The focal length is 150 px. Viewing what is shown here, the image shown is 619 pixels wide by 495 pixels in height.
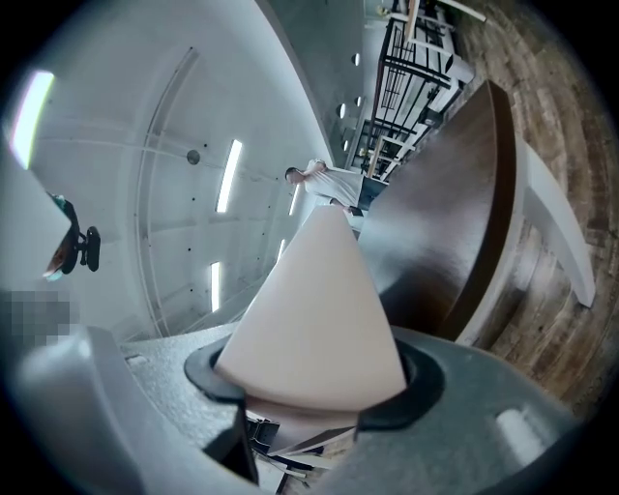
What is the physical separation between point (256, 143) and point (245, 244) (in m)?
3.090

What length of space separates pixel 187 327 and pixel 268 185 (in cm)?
499.5

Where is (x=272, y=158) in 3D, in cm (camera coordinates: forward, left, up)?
(423.7, 120.8, 291.5)

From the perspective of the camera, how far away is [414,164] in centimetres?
24.9

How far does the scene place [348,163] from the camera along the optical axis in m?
6.532

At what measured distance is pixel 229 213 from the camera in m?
3.557

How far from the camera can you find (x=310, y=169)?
179.1 cm

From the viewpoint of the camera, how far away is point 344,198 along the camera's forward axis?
1.782m

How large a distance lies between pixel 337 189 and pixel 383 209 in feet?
4.725

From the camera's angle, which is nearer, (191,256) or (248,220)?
(191,256)

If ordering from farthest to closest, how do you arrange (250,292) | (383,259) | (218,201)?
(250,292) → (218,201) → (383,259)

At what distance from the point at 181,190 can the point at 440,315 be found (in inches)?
133.18

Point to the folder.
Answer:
[314,319]

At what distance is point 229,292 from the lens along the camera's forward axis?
15.196 feet

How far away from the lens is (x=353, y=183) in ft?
5.431

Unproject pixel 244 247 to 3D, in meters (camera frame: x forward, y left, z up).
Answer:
(4.681, 2.194, 0.003)

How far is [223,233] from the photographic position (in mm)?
3616

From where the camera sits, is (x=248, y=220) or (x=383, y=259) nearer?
(x=383, y=259)
